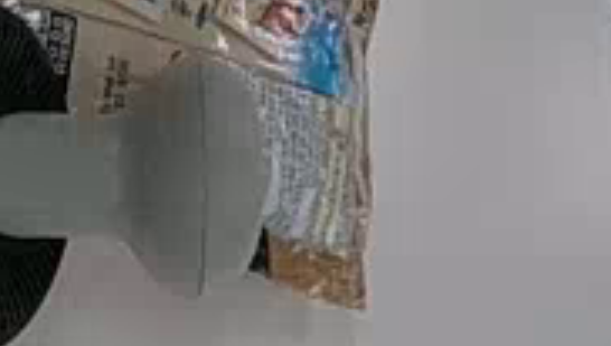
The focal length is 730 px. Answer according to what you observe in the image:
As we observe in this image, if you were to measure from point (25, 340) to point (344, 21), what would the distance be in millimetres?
176

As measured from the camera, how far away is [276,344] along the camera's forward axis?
316 mm

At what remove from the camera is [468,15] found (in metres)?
0.478

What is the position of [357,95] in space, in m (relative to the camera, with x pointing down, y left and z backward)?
(-0.033, -0.022, -0.311)

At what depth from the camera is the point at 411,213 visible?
0.391 m

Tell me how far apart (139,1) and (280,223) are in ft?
0.309

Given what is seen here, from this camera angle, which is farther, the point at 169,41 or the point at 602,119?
the point at 602,119

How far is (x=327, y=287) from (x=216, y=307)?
0.155ft

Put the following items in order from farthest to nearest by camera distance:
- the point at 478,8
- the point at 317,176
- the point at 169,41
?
the point at 478,8 → the point at 317,176 → the point at 169,41

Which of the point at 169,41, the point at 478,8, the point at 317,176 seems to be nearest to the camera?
the point at 169,41

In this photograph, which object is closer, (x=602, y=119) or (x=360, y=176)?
(x=360, y=176)

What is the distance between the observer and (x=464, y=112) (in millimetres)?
446

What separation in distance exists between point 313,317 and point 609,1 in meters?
0.422

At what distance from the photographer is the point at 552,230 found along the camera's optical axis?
0.466 meters

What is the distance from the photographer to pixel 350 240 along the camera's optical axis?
0.979 feet

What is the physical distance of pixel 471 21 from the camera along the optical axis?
1.572ft

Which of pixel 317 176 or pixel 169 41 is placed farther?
pixel 317 176

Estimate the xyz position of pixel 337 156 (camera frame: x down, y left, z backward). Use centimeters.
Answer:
(-0.7, -1.3, -29.8)

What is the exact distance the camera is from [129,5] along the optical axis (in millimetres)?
246

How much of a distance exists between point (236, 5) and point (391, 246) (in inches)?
6.29

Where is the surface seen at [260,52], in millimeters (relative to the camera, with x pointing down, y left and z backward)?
(-46, 17, -276)

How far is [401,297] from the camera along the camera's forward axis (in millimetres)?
369

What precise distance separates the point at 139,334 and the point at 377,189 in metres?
0.153
